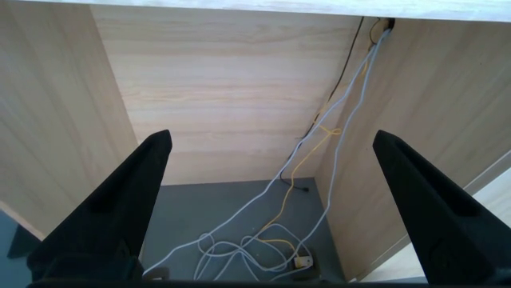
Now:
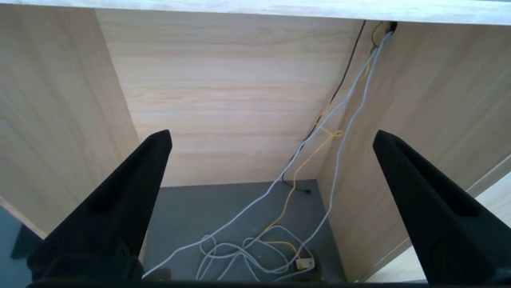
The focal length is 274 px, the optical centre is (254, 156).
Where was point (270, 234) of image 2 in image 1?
[268, 233]
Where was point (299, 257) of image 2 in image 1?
[297, 255]
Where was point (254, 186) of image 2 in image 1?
[252, 184]
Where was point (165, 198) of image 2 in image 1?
[164, 197]
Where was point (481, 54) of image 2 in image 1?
[478, 52]
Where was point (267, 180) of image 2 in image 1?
[265, 178]
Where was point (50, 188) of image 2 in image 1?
[45, 187]
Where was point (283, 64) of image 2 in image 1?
[280, 62]
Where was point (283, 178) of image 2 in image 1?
[281, 177]
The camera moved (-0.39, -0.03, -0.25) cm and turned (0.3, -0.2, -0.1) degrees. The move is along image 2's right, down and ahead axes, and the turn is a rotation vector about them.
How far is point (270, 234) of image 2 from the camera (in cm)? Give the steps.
In image 1: (268, 233)
Lens distortion: small
Without the rotation = (268, 233) rotated by (-0.3, 0.2, 0.1) degrees = (269, 235)
Parallax in x = 269 - 270 = -1 px, too small to triangulate
Depth by eye ≈ 108.6 cm
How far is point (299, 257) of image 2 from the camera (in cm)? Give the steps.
In image 1: (297, 255)
Lens distortion: small
Without the rotation = (297, 255) rotated by (-0.3, 0.2, 0.1) degrees = (298, 257)
Parallax in x = 298 - 299 = -1 px, too small to triangulate
Depth by eye ≈ 104.8 cm
